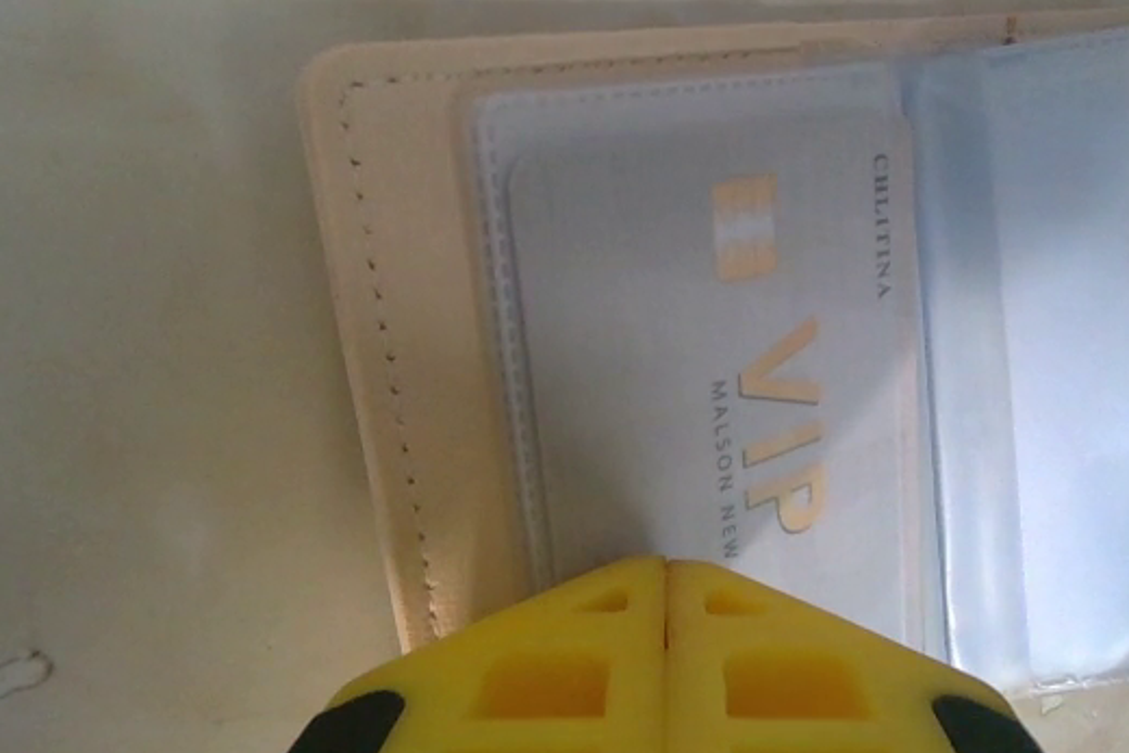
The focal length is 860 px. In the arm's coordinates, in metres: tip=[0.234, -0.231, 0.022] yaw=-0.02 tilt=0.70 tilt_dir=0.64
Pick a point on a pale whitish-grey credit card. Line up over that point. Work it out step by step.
Pale whitish-grey credit card: at (719, 285)
Spot straight below the gripper: (620, 577)
Error right in the picture ≈ 0.006 m
Error up in the picture ≈ 0.035 m
Picture right, in the arm's axes = (cos(yaw), sin(yaw)) = (cos(-0.02), sin(-0.02)) = (1.000, -0.020)
Picture up, in the arm's axes = (-sin(yaw), cos(yaw)) = (0.020, 1.000)
Move = error right · picture right + error up · picture up = 0.006 · (1.000, -0.020) + 0.035 · (0.020, 1.000) = (0.007, 0.035) m
Target = tip + move = (0.234, -0.231) + (0.007, 0.035) = (0.241, -0.196) m
Distance to move = √(0.007² + 0.035²) = 0.036 m
Lined up before the move (within 0.02 m)? 0.036 ≥ 0.02, so no
